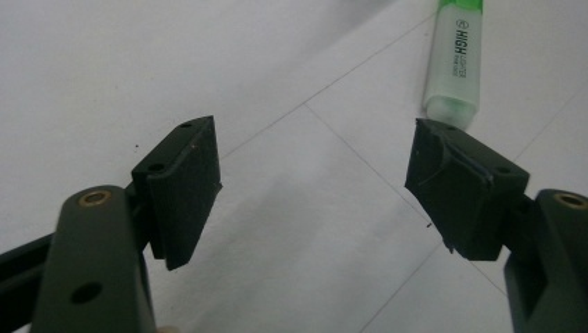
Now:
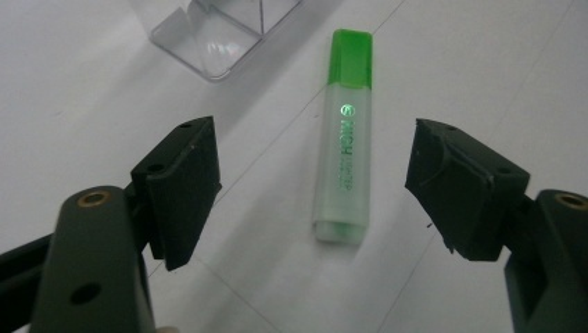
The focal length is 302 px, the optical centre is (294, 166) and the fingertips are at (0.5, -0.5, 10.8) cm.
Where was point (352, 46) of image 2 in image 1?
out of view
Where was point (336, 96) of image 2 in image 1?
[450, 15]
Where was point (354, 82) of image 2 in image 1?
[469, 4]
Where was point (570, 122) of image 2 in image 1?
out of view
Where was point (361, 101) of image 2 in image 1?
[474, 21]
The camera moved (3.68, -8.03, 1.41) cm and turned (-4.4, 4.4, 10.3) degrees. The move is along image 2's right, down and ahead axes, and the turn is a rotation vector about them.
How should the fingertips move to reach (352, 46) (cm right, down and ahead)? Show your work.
Same point in image 1: out of view, so can't triangulate
Depth by eye ≈ 16.8 cm
Right of the camera = (x - centre x) * depth / focal length = (352 - 294) * 16.8 / 302 = 3.2 cm
Down from the camera = (y - centre y) * depth / focal length = (46 - 166) * 16.8 / 302 = -6.7 cm
Offset = (right, down, depth) - fingertips = (3.2, -6.7, 16.8) - (0.5, -0.5, 10.8) = (2.7, -6.2, 6.0) cm
If I closed now, would that point be between the fingertips? no
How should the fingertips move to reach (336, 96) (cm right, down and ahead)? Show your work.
Same point in image 1: (450, 15)
Lens distortion: small
Corrected for the turn = (450, 15) rotated by (4.4, -4.4, -10.3) degrees = (397, -34)
Disparity in y = -34 - 96 = -130 px
Pixels from centre = -34 - 166 = -200 px
Depth = (focal length * move down - pixels from centre * move ahead) / disparity = (302 * (-8.03) - (-200) * 1.41) / (-130) = (-2425.06 - (-282)) / (-130) = -2143.06 / (-130) = 16.5 cm
Right of the camera = (x - centre x) * depth / focal length = (336 - 294) * 16.5 / 302 = 2.3 cm
Down from the camera = (y - centre y) * depth / focal length = (96 - 166) * 16.5 / 302 = -3.8 cm
Offset = (right, down, depth) - fingertips = (2.3, -3.8, 16.5) - (0.5, -0.5, 10.8) = (1.8, -3.3, 5.7) cm
If I closed now, would that point be between the fingertips? no
